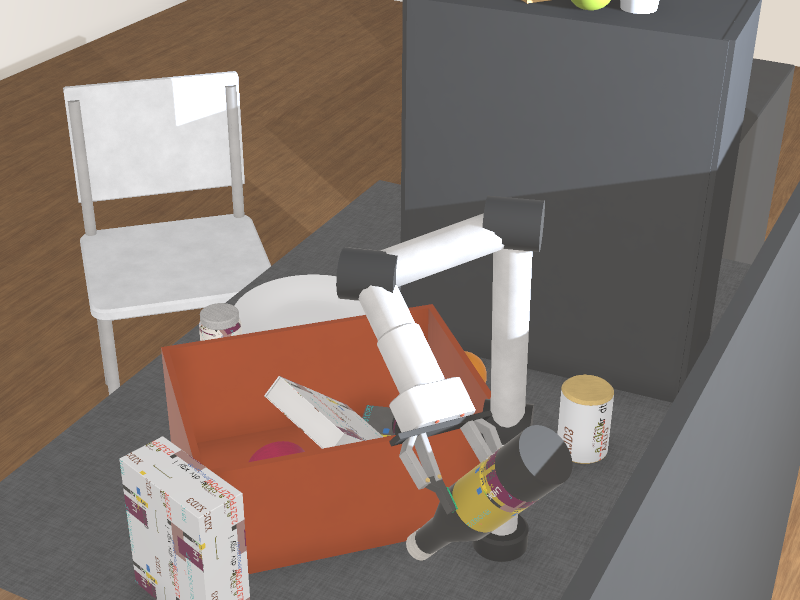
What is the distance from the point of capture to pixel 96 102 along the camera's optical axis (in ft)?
9.962

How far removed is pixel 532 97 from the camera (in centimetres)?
179.2

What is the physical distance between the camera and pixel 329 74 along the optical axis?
18.046 feet

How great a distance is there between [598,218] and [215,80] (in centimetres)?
151.7

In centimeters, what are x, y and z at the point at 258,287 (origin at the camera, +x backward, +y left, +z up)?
(-218.8, 24.6, 2.2)

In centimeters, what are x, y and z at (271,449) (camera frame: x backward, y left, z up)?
(-168.7, 17.2, -20.1)

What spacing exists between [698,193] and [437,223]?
411 millimetres

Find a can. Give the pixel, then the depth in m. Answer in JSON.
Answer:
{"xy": [586, 417], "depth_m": 1.759}

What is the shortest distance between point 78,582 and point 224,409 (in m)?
0.342

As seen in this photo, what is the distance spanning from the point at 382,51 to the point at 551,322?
399.4 cm

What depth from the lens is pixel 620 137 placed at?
1.767 m

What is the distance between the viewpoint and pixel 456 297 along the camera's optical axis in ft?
6.587

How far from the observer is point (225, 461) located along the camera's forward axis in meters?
1.800

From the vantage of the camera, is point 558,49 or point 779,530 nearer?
point 558,49

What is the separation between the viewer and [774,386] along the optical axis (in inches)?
68.66

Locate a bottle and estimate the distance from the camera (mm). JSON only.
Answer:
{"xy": [497, 490], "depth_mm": 1171}

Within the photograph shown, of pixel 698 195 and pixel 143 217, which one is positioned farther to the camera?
pixel 143 217

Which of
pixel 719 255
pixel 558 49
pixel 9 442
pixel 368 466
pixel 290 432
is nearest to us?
pixel 368 466

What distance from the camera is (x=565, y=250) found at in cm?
188.8
